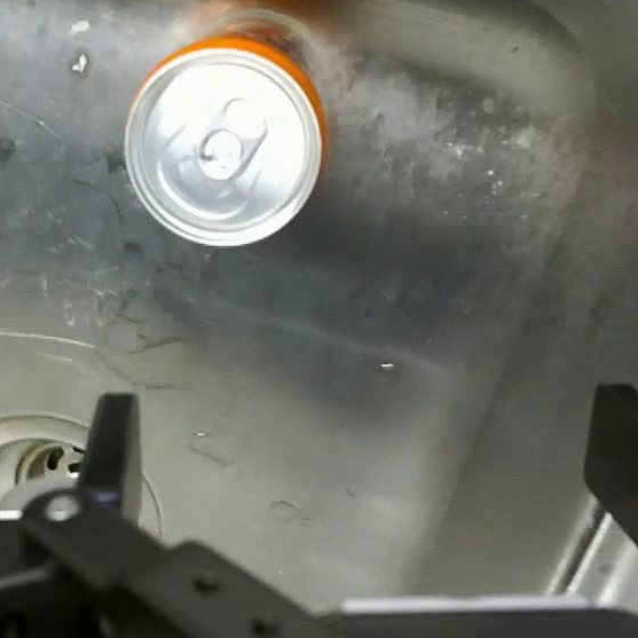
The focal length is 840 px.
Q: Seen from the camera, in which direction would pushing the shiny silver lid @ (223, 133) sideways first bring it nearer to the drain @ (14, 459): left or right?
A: Left.
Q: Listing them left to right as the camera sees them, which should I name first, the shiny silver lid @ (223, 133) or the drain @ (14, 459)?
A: The drain.
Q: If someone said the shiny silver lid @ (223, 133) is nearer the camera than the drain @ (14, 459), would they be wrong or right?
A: Right.
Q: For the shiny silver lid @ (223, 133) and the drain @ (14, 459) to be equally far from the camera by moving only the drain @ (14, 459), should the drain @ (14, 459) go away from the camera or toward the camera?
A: Toward the camera.
